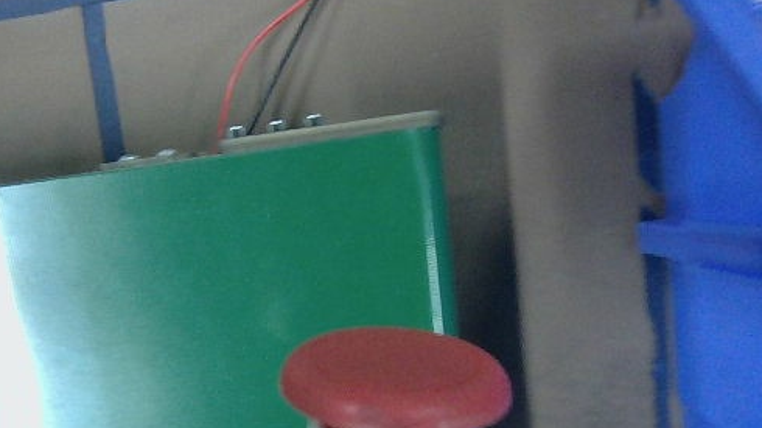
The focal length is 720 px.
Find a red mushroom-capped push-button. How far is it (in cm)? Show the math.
Pixel: (391, 391)
Endpoints: (283, 392), (510, 392)
Span in pixels = 510 - 283 = 227 px
Real span: about 4.2 cm
Depth = focal length * real span / span in pixels = 720 * 4.2 / 227 = 13.3 cm
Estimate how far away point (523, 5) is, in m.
0.323
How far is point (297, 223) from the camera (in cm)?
27.1
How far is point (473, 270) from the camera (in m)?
0.340
